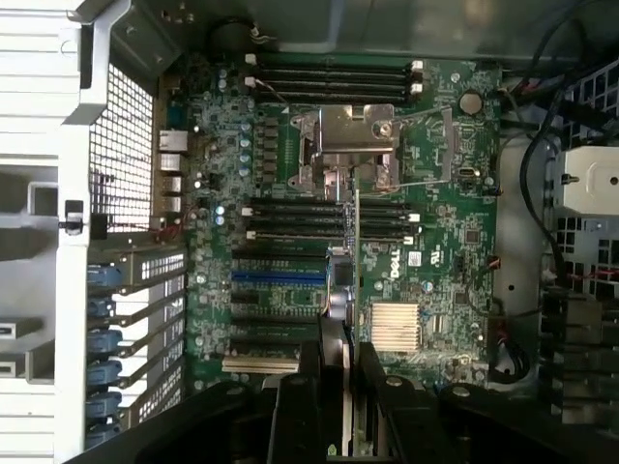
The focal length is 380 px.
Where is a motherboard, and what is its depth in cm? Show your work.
Location: (381, 237)
Opposite edges: (184, 223), (495, 217)
Span in pixels = √((495 - 184)² + (223 - 217)²) = 311 px
Real span ≈ 28.7 cm
Depth = focal length × real span / span in pixels = 380 × 28.7 / 311 = 35.1 cm
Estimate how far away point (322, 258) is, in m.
0.348
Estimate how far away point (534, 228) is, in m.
0.358
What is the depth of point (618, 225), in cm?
28.1
